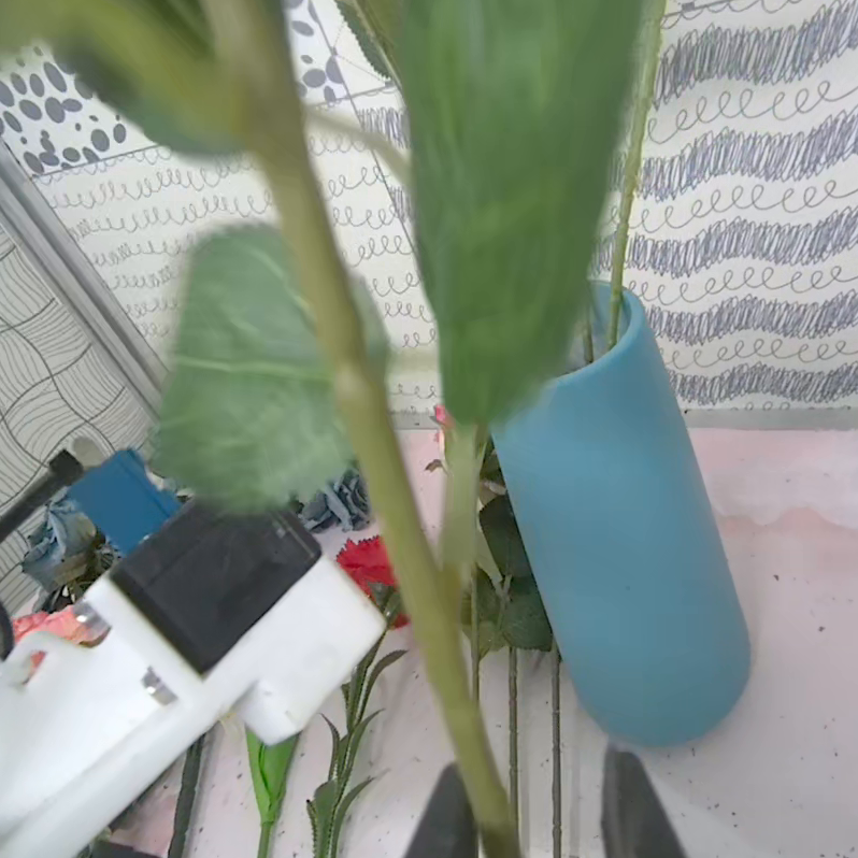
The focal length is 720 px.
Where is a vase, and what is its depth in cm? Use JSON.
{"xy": [592, 455], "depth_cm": 27.2}
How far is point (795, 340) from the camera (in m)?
0.507
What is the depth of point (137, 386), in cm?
79.1
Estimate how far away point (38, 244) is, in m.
0.694
